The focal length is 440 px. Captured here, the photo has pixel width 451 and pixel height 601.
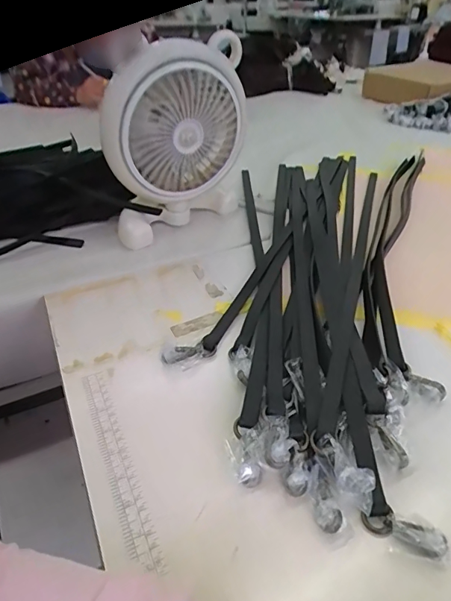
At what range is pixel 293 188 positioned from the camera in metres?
0.843

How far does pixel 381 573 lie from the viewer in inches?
11.93

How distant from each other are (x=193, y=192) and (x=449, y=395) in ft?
1.560

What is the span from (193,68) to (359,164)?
0.492 m

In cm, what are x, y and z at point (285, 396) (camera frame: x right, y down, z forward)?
(5.5, 8.9, 40.9)

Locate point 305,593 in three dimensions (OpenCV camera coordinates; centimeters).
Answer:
(5.3, 19.4, 29.3)

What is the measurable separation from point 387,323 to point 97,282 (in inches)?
14.53

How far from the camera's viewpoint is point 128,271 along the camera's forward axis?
616mm

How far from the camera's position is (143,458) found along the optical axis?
37.5cm

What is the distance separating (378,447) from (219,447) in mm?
131

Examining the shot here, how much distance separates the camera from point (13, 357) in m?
0.589

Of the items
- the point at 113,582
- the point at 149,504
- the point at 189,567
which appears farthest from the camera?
the point at 149,504

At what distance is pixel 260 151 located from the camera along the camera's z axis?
1044 millimetres

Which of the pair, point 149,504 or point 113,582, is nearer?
point 113,582

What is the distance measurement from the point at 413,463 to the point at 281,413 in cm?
11.4

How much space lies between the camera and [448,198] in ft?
2.697

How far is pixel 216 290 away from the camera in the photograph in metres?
0.576

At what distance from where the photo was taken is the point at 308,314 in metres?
0.509

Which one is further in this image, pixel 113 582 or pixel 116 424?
pixel 116 424

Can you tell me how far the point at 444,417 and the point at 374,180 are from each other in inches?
23.78

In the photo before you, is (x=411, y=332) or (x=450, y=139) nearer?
(x=411, y=332)

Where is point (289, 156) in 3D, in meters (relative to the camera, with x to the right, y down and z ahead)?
(0.149, -0.335, 1.033)

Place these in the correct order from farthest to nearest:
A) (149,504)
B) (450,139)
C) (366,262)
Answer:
(450,139) > (366,262) > (149,504)
